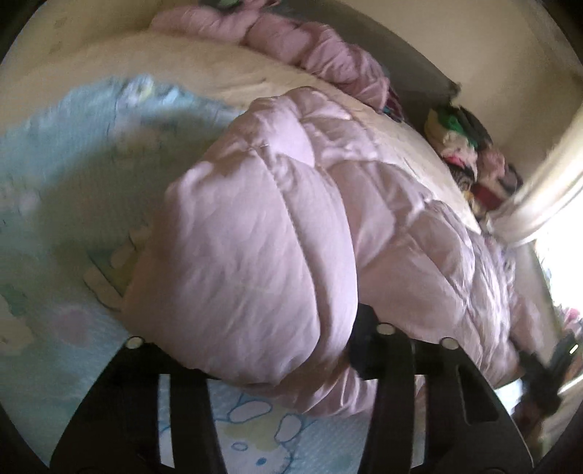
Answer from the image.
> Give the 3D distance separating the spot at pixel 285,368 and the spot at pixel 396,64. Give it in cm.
About 192.9 centimetres.
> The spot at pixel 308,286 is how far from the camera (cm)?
Roughly 7.3 centimetres.
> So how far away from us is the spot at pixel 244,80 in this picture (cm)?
It's roughly 46.7 centimetres from the lens.
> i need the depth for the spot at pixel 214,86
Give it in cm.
Estimated at 37.4 centimetres.
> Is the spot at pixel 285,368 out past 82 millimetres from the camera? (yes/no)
no
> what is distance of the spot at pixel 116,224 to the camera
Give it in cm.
Estimated at 13.9 centimetres.
